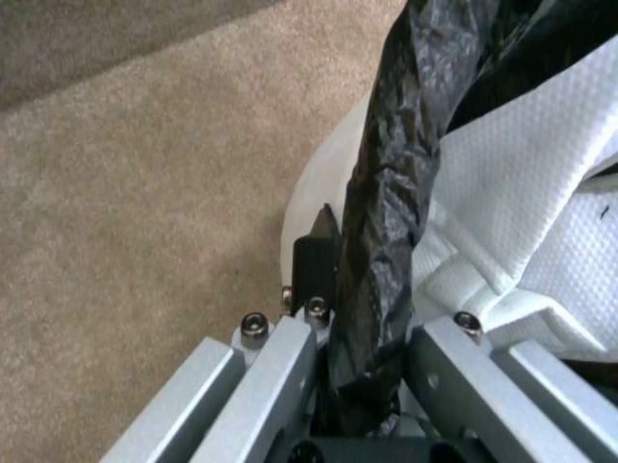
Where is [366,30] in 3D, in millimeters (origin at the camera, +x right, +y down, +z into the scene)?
(103, -266, 550)

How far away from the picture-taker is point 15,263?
30.7 cm

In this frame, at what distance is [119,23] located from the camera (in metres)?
0.397

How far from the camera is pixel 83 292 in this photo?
32.1 cm

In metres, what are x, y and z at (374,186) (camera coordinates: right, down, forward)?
(0.017, -0.009, 0.080)

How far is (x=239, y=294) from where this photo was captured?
372 mm

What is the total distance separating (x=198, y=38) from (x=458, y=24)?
428 mm

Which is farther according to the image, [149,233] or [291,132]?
[291,132]

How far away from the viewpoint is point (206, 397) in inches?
2.94

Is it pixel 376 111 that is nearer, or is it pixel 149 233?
pixel 376 111

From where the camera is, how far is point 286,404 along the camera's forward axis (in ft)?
0.248

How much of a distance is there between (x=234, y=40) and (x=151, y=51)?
11.1 cm

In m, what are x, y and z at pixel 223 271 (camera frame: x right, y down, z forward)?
(-0.100, 0.035, 0.372)

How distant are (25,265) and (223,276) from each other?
19.2 centimetres

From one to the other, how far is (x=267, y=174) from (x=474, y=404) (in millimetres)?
372

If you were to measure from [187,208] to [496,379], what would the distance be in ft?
1.180

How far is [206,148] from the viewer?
399 mm

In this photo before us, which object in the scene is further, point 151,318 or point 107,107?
point 107,107

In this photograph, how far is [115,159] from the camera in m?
0.360

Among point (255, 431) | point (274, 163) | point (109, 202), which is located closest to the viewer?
point (255, 431)

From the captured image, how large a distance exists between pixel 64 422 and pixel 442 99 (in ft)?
1.231

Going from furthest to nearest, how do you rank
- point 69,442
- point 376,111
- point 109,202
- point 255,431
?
1. point 109,202
2. point 69,442
3. point 376,111
4. point 255,431

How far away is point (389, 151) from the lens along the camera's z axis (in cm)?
8.1
